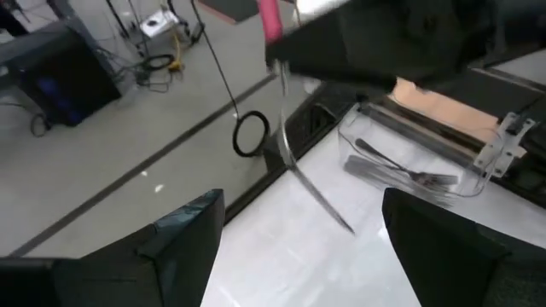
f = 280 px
* **distance to the surface at (135, 12) minus distance to the surface at (365, 71):** 102 in
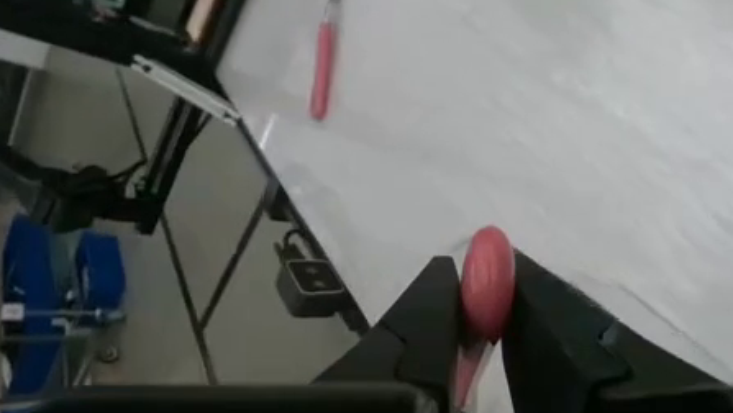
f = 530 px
* **distance to the surface at (33, 307) minus distance to the surface at (451, 76):** 122 in
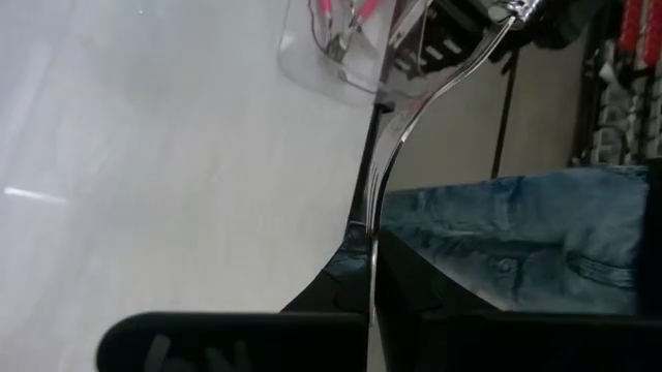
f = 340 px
* **distance to the surface at (617, 122) minus distance to the surface at (126, 51):** 90 in
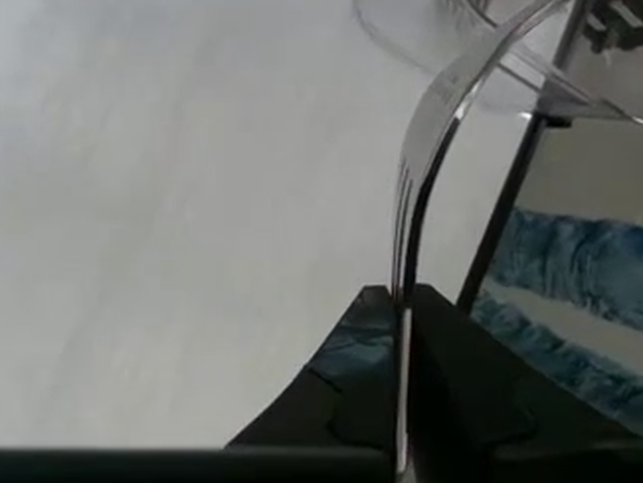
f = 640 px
* **distance to the surface at (105, 169) minus distance to the surface at (450, 327):** 9 in
